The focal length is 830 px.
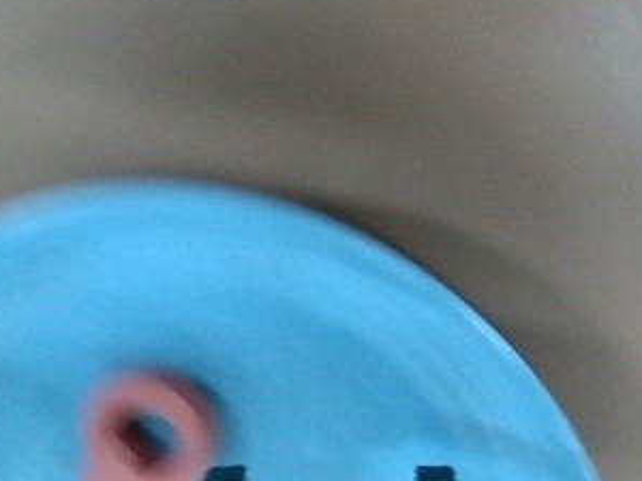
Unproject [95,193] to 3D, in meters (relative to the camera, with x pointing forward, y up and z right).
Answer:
(0.190, 0.011, -0.050)

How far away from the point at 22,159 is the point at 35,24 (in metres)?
0.033

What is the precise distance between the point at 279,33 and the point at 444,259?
0.215 ft

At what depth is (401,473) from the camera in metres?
0.206

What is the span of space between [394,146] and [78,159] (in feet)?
0.257

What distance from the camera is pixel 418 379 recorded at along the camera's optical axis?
196 mm

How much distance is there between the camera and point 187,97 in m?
0.199

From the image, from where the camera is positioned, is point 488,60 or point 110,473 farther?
point 110,473

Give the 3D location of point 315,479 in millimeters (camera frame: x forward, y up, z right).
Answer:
(212, -60, -1)

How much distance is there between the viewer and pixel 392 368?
0.651ft

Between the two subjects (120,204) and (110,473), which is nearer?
(120,204)

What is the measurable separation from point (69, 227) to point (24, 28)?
50 millimetres

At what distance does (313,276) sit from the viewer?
7.64 inches

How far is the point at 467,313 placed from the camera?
175 mm

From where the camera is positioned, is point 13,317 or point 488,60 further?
point 13,317

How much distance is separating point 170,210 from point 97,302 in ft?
0.118

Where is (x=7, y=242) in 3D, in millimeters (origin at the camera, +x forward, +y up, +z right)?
(197, 0, -72)

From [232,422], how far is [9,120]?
93mm

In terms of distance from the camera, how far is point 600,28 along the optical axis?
0.581 feet

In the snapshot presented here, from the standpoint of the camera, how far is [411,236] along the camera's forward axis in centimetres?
19.7

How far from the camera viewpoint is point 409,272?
175mm
